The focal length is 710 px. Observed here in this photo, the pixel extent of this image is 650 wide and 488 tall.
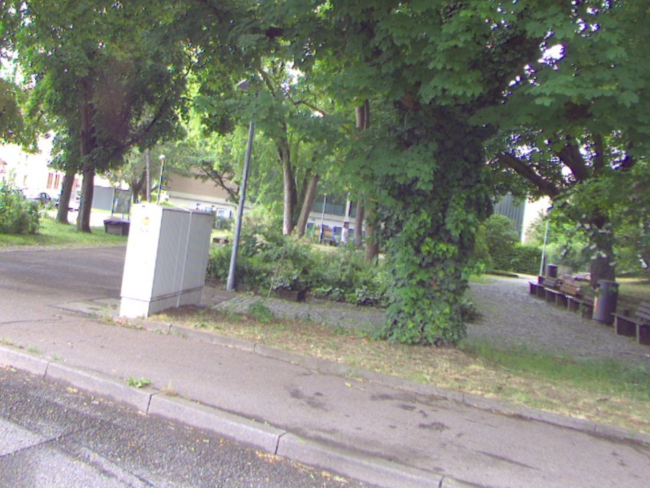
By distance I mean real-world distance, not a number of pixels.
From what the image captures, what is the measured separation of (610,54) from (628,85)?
369 millimetres

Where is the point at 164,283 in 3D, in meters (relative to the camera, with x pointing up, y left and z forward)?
(-0.48, 1.96, 8.48)

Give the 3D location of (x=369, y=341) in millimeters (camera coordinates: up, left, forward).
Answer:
(-1152, -508, 9147)

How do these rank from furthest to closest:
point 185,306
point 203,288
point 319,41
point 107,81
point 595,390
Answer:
point 107,81
point 203,288
point 185,306
point 595,390
point 319,41

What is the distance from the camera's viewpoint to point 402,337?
884cm

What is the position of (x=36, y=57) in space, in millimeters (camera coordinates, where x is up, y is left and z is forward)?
(5428, 8726, 20109)

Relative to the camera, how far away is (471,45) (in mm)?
6277

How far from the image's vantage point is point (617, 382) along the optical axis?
9157 mm

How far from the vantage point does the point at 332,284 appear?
16.0m

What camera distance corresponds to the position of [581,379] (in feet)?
29.8

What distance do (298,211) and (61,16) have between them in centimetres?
3106

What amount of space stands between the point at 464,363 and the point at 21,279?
6946 mm

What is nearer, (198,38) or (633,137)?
(633,137)

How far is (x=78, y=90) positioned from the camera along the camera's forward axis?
21.5 metres

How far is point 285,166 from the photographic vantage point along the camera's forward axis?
42.1m

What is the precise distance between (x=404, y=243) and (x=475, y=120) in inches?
64.8

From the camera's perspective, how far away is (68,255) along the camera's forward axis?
54.5 ft

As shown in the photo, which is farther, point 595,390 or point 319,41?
point 595,390

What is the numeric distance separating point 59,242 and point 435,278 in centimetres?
1450

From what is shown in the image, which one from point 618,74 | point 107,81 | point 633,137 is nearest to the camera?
point 618,74

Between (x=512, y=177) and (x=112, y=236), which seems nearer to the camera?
(x=112, y=236)

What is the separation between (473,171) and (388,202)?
144cm

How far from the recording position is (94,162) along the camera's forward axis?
25761 millimetres
